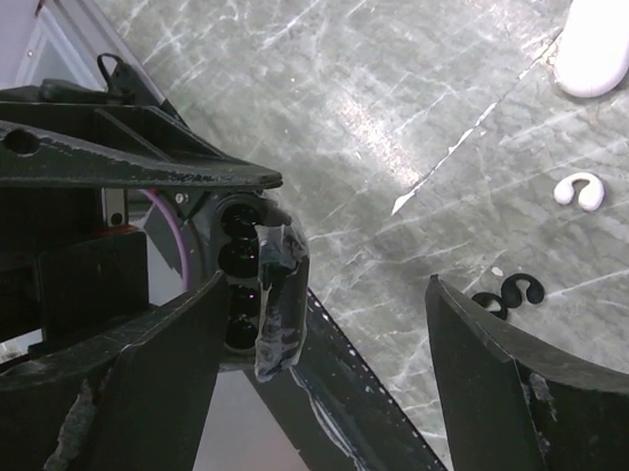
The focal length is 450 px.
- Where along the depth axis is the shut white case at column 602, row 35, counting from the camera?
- 243 mm
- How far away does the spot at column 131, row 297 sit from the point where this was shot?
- 220 mm
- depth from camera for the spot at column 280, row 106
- 403 mm
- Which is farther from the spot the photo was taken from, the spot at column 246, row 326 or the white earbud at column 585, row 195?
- The white earbud at column 585, row 195
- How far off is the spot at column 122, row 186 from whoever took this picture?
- 153 mm
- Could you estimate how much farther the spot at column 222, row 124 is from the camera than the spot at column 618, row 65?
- 204 mm
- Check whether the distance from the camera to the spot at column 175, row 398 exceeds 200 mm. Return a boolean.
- False
